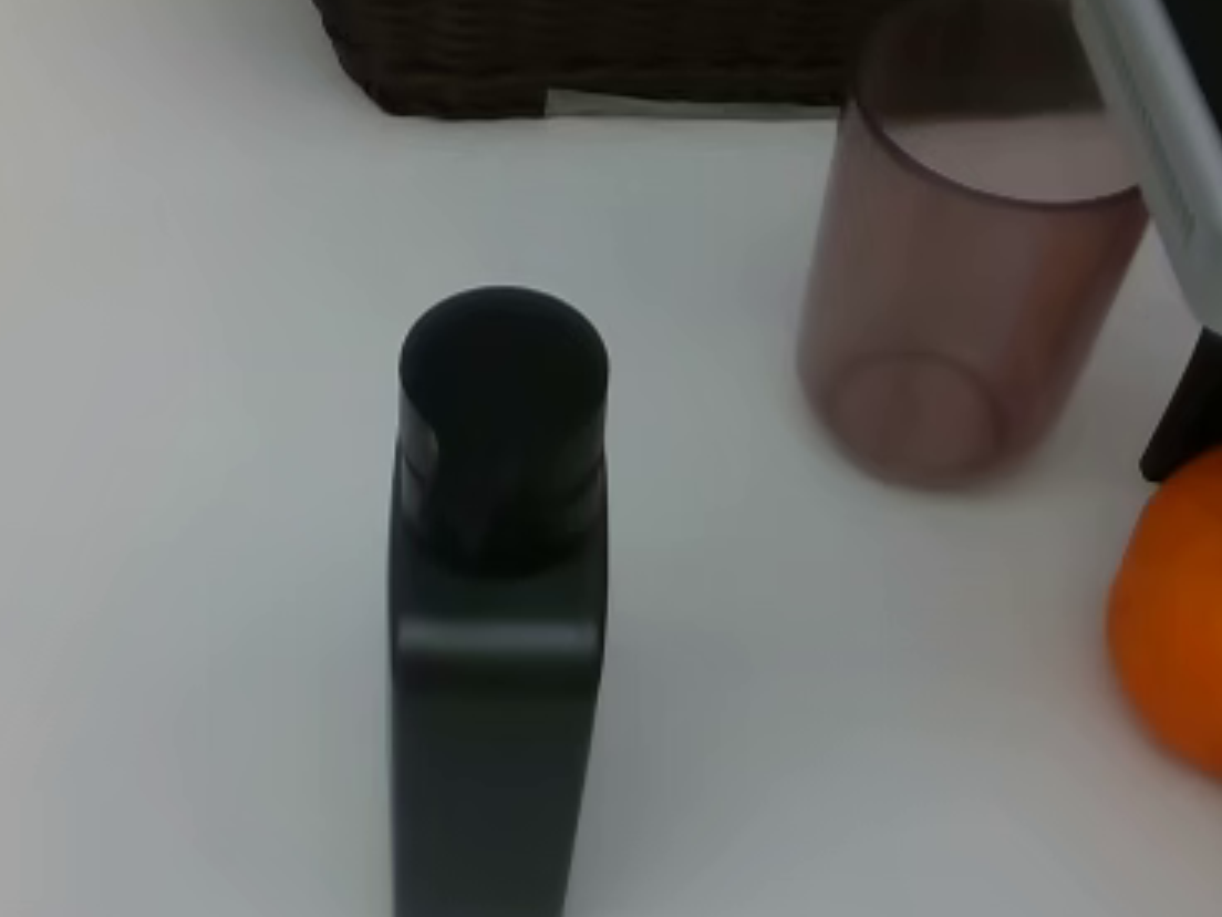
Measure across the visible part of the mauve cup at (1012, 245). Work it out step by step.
Actual size: about 6.3 cm
Opposite edges: (821, 207), (1128, 268)
Size in pixels = sqrt((1128 - 821)^2 + (268 - 207)^2) = 313 px
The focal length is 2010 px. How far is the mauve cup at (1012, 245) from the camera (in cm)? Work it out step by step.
Distance = focal length * actual size / size in pixels = 2010 * 6.3 / 313 = 40.5 cm
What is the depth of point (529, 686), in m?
0.301
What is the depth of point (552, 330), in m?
0.288
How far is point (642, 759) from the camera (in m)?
0.424
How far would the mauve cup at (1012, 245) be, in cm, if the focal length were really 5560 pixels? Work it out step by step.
Distance = focal length * actual size / size in pixels = 5560 * 6.3 / 313 = 111.9 cm
